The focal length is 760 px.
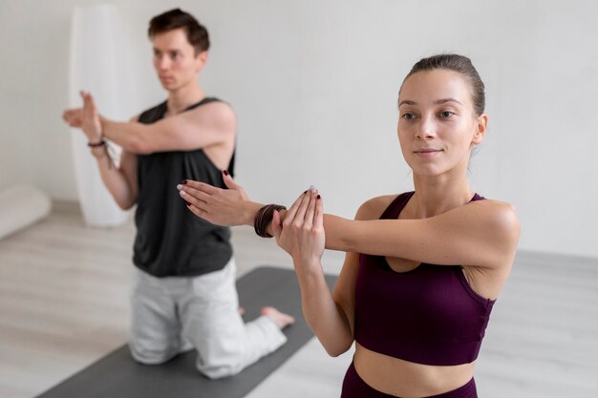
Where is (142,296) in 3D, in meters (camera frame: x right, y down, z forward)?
(-0.65, 0.41, 3.17)

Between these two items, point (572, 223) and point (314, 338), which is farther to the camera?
point (572, 223)

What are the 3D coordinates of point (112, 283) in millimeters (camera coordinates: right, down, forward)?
(-1091, 497, 4438)

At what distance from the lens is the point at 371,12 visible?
4.83 metres

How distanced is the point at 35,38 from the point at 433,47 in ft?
10.5

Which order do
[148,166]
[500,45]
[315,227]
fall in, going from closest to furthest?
[315,227]
[148,166]
[500,45]

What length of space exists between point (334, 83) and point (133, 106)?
1695 millimetres

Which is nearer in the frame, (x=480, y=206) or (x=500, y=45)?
(x=480, y=206)

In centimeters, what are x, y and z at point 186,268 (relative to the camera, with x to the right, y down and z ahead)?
(-45, 28, 307)

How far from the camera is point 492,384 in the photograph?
312cm

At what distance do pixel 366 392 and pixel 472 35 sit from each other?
11.4 feet

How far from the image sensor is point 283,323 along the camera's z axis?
3.64 meters

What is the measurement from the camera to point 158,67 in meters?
2.97

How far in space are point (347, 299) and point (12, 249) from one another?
412cm

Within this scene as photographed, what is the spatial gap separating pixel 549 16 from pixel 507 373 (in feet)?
7.41

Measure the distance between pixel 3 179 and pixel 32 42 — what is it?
122 cm

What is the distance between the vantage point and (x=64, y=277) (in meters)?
4.56

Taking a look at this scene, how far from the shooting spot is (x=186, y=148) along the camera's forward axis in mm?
2969

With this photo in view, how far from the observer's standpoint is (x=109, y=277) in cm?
457

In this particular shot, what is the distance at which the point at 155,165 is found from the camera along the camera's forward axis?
9.99 feet

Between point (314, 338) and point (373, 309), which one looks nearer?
point (373, 309)

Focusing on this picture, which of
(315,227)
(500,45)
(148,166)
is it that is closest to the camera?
(315,227)

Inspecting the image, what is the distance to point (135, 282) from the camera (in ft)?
10.5
